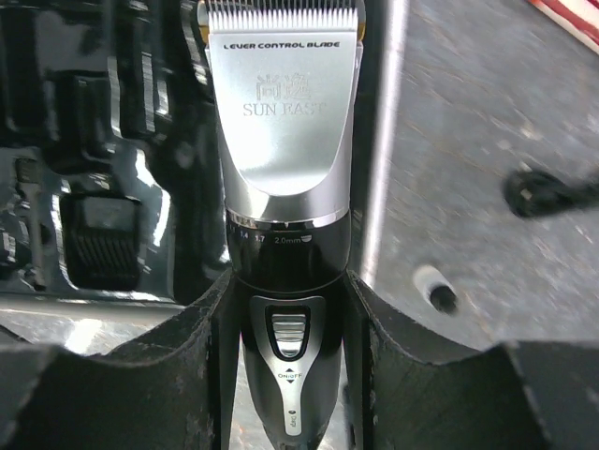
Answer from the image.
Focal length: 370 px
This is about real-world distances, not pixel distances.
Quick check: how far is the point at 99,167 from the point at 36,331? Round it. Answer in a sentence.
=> Measured in 3D, the distance from the point at 99,167 to the point at 36,331 is 17 centimeters.
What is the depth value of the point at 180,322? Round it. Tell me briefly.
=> The point at 180,322 is at a depth of 9 centimeters.
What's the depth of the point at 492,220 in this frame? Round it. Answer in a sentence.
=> The point at 492,220 appears at a camera distance of 27 centimeters.
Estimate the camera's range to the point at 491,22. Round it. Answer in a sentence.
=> The range from the camera to the point at 491,22 is 23 centimeters.
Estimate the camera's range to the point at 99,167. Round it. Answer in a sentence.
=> In camera coordinates, the point at 99,167 has a depth of 24 centimeters.
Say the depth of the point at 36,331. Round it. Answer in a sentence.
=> From the viewpoint of this photo, the point at 36,331 is 31 centimeters away.
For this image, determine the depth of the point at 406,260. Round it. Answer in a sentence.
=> The camera sees the point at 406,260 at a depth of 28 centimeters.
